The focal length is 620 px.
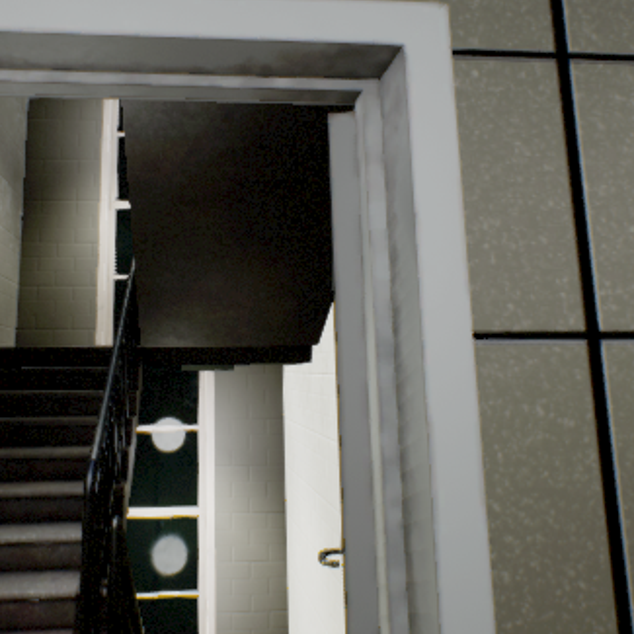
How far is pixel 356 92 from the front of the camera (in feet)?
3.84

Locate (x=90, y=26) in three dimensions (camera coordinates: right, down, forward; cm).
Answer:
(-37, -47, 93)

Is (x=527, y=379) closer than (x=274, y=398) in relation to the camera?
Yes

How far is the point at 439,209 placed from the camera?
40.6 inches

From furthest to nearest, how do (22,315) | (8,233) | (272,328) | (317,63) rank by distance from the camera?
1. (22,315)
2. (8,233)
3. (272,328)
4. (317,63)

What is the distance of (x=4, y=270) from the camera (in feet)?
20.0

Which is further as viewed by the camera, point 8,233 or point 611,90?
point 8,233

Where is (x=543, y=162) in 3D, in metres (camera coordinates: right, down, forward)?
(0.38, -0.27, 1.13)

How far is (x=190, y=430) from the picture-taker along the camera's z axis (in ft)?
23.5

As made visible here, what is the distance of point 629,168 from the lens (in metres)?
1.16

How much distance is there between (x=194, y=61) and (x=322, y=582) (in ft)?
16.7

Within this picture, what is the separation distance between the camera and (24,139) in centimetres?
669

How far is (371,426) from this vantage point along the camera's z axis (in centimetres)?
116

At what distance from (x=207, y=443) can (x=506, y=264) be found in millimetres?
6265

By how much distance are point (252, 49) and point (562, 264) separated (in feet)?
2.09

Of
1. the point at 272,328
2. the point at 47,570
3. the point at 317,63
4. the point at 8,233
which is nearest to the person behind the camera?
the point at 317,63

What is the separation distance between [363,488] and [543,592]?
0.32 metres

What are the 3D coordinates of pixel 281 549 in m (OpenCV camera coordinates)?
(-0.44, 2.49, 7.10)

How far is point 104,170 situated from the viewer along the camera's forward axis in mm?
6943

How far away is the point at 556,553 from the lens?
1.07 meters

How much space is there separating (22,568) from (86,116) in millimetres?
5406

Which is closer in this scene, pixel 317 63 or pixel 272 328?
pixel 317 63

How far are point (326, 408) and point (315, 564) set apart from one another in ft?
4.92
